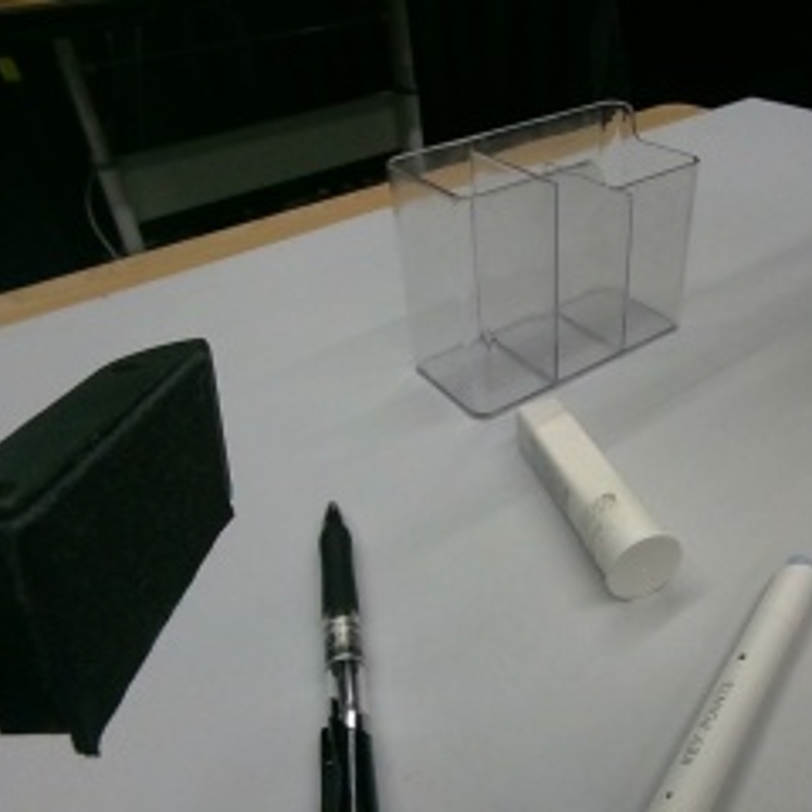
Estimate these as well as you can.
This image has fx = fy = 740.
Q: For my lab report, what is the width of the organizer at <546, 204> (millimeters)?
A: 132 mm
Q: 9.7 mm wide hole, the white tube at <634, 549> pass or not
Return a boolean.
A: false
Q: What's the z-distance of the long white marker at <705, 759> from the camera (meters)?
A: 0.185 m
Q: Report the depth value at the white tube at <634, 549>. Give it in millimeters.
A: 230 mm
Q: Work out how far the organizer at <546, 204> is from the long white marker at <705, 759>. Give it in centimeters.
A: 19.9 cm
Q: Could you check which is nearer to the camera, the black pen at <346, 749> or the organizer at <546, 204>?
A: the black pen
